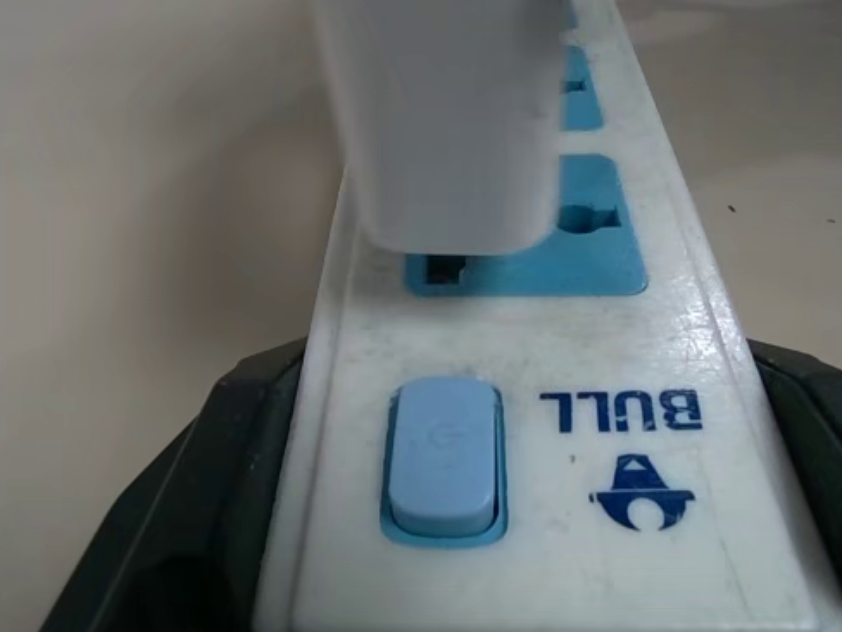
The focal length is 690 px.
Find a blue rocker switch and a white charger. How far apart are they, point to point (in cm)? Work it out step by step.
Blue rocker switch: pixel (444, 460), depth: about 7.0 cm
White charger: pixel (440, 63), depth: about 6.3 cm
Gap across the image: about 3.8 cm
Depth gap = 7.0 - 6.3 = 0.7 cm
Distance = sqrt(gap across the image^2 + depth gap^2) = sqrt(3.8^2 + 0.7^2) = 3.9 cm
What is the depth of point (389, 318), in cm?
8.7
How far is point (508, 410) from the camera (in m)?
0.078
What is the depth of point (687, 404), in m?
0.077
